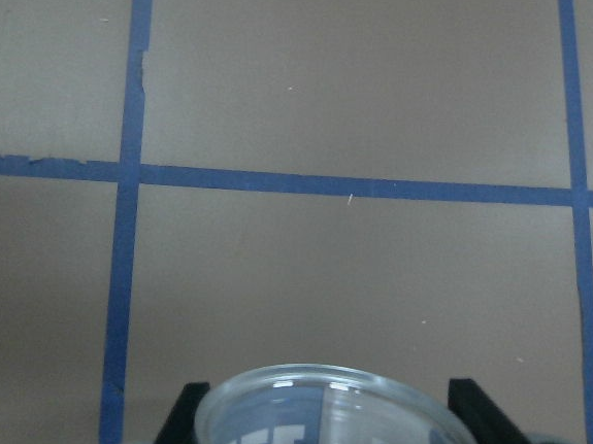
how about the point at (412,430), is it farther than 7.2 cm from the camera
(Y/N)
Y.

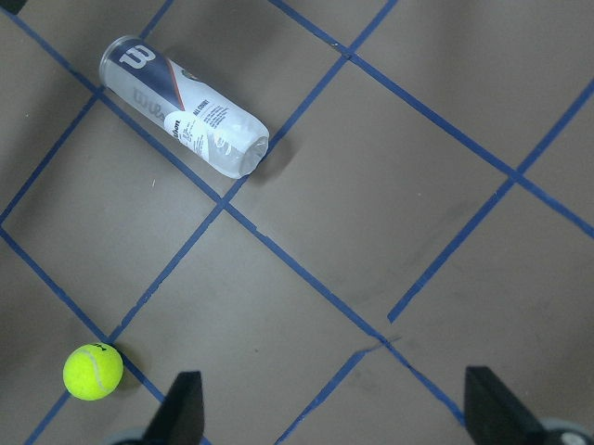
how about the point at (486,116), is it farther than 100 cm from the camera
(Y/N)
N.

